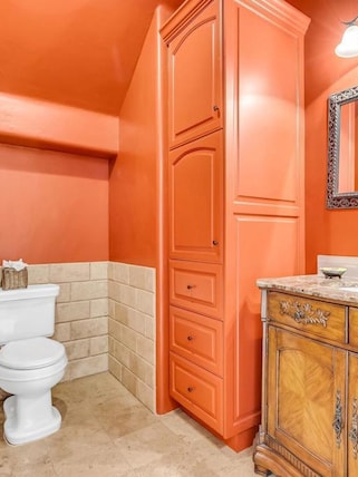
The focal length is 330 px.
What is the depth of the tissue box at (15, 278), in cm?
235.4
